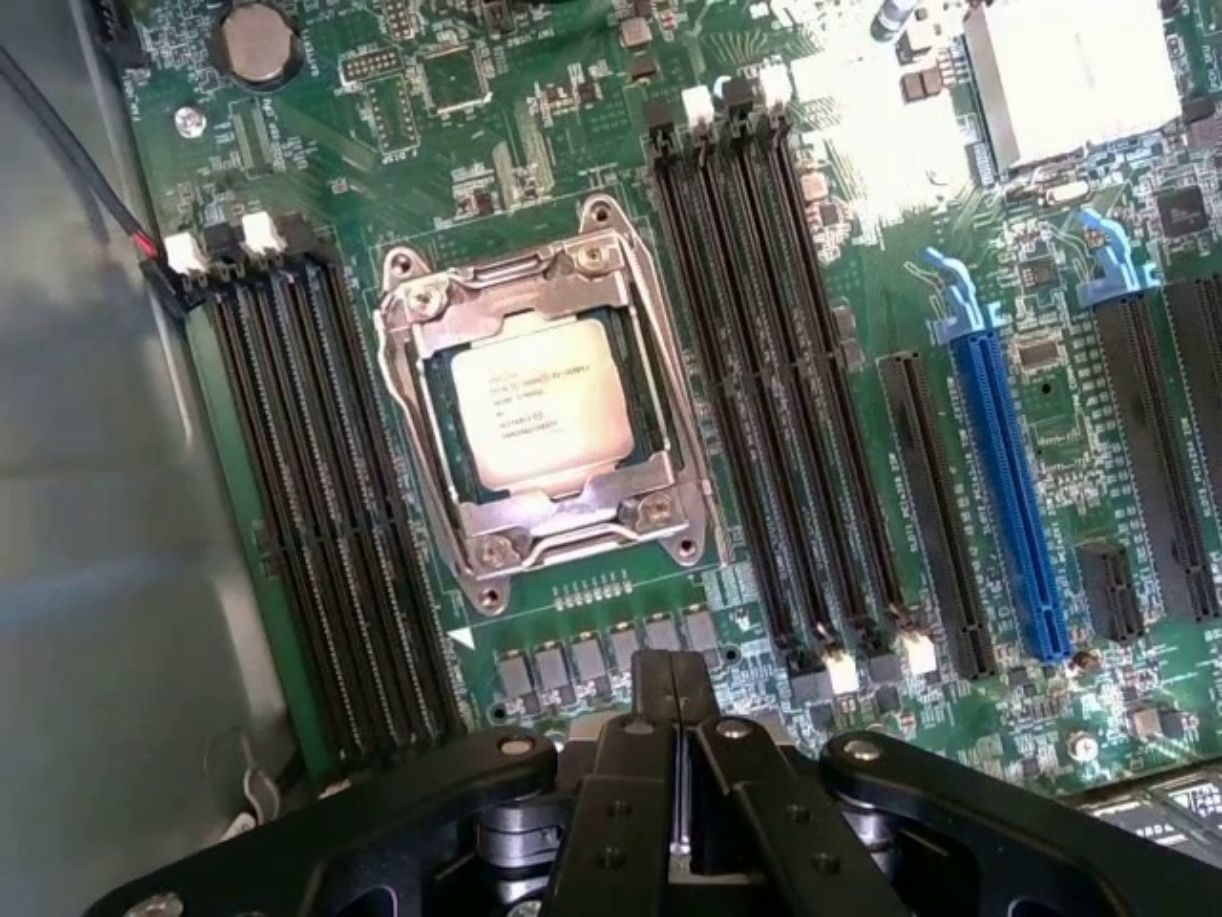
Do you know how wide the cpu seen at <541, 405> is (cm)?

Around 4.3 cm

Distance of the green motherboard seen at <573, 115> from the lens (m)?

Around 0.204 m

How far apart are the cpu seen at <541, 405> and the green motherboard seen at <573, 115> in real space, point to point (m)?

Around 0.080 m

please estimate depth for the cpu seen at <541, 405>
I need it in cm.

Around 19.8 cm

